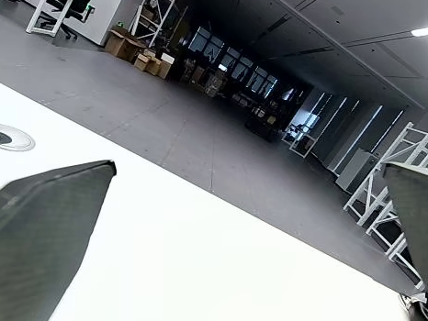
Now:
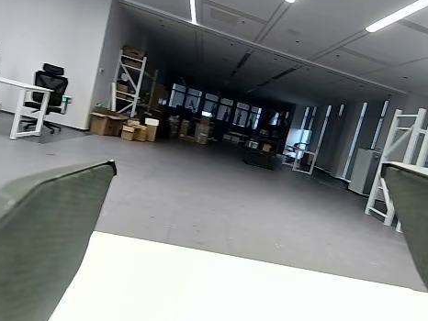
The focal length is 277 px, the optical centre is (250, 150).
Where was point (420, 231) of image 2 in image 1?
on the gripper
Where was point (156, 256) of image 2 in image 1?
[161, 183]
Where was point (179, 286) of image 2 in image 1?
[178, 215]
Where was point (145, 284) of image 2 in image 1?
[149, 204]
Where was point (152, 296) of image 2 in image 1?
[153, 216]
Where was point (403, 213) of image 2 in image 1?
on the gripper
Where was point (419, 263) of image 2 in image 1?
on the gripper
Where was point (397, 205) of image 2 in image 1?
on the gripper
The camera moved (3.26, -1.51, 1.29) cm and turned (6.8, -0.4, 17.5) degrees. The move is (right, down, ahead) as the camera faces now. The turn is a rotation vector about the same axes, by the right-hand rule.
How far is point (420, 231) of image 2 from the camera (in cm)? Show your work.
Match in image 1: it moves with the camera, so can't triangulate
Depth by eye ≈ 7.6 cm
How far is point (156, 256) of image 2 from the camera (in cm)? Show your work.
Match in image 1: (161, 183)
Lens distortion: small
Without the rotation = (161, 183) rotated by (-6.8, 0.4, -17.5) degrees = (180, 242)
Parallax in x = 180 - 156 = 24 px
Pixels from centre = 180 - 250 = -70 px
Depth = (focal length · move right - pixels from centre · move ahead) / parallax = (277 · 3.26 - (-70) · 1.29) / 24 = (903.02 - (-90.3)) / 24 = 993.32 / 24 = 41.4 cm
